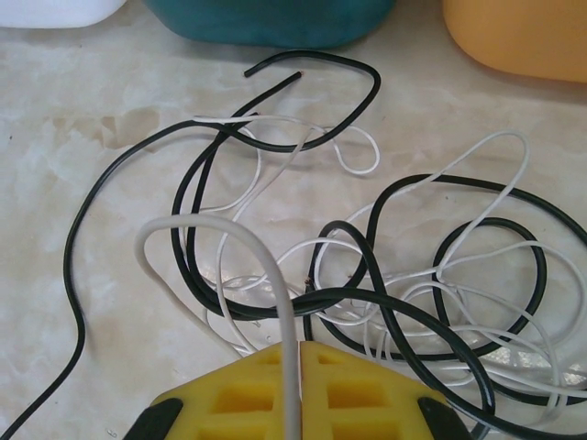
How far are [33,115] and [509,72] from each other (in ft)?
0.90

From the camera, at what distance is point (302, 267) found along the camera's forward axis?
0.17 metres

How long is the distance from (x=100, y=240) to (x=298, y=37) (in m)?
0.15

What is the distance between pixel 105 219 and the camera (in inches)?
7.76

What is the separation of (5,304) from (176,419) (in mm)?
200

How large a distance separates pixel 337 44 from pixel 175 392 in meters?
0.17

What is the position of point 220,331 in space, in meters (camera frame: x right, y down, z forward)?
(-0.034, 0.050, 0.168)

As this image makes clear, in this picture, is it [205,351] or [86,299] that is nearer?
[205,351]

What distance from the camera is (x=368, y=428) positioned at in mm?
59

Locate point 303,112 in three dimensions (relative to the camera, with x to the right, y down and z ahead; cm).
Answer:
(0.5, -5.7, 18.5)

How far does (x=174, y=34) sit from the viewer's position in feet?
0.71

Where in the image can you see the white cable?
(197, 220)

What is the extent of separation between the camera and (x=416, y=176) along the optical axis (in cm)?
15.9

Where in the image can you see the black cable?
[374,87]

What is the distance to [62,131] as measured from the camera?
219 mm

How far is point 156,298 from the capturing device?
0.18m

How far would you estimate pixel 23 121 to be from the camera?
22.9 centimetres

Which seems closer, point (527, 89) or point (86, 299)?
point (527, 89)

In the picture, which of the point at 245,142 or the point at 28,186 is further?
the point at 28,186
